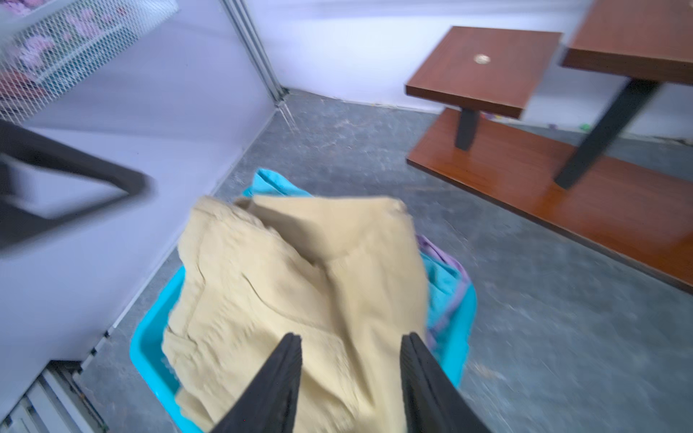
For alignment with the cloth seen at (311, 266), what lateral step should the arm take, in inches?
1.5 in to the left
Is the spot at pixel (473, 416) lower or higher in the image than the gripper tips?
lower
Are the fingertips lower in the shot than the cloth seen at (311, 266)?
yes
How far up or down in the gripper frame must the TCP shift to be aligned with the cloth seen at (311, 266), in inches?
2.5 in down
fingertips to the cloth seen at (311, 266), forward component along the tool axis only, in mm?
roughly 131 mm
